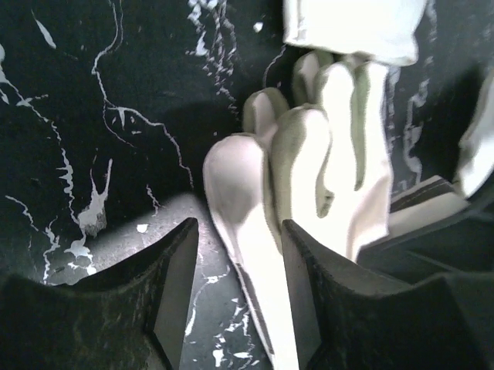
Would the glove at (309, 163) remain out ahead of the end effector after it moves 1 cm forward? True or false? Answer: True
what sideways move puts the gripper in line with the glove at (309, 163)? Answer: Right by 1.3 in
